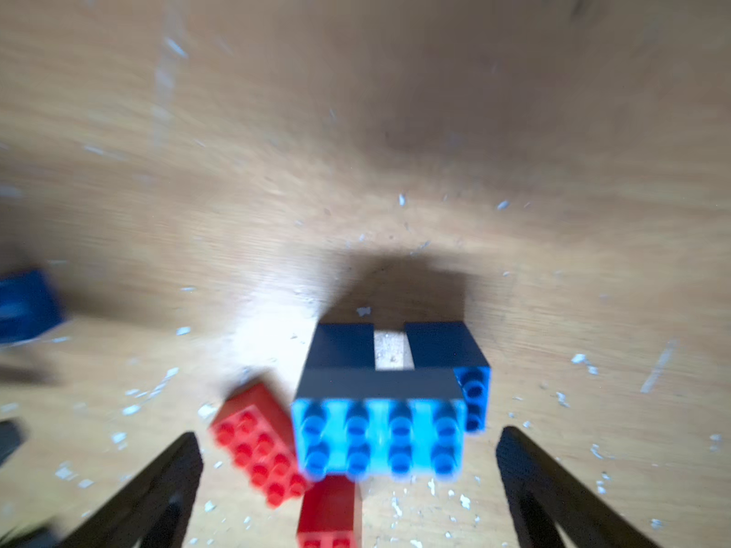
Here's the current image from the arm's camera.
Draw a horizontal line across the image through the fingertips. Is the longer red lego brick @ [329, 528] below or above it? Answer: below
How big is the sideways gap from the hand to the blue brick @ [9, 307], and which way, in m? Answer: left by 0.167 meters
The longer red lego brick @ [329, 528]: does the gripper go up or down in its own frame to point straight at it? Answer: down
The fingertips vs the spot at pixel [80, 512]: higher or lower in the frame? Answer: higher
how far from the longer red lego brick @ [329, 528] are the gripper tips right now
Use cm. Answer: 10.2 centimeters
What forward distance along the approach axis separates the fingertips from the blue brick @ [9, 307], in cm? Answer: 6.6 centimeters
